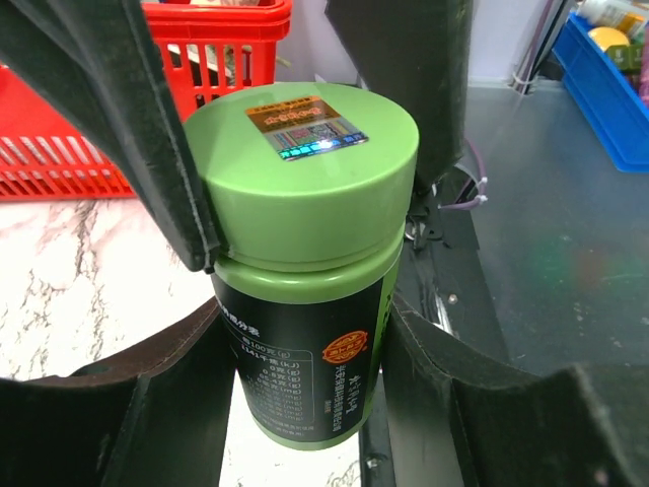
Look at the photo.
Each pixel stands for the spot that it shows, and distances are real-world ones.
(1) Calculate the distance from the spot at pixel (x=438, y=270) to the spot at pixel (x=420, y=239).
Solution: 1.8 inches.
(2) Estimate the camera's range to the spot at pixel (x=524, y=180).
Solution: 22.6 inches.
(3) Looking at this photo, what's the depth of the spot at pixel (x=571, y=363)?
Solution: 16.0 inches.
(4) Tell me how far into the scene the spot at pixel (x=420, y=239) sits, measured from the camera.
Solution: 19.3 inches.
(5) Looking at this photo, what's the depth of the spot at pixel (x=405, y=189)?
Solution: 3.0 inches.
